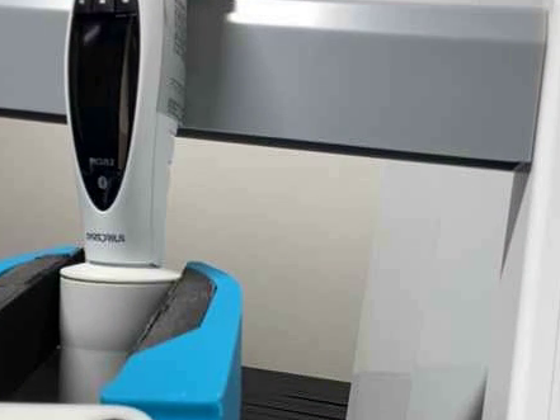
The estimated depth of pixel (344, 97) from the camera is 18.3cm.
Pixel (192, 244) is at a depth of 90.2cm.
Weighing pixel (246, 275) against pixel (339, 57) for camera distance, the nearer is pixel (339, 57).
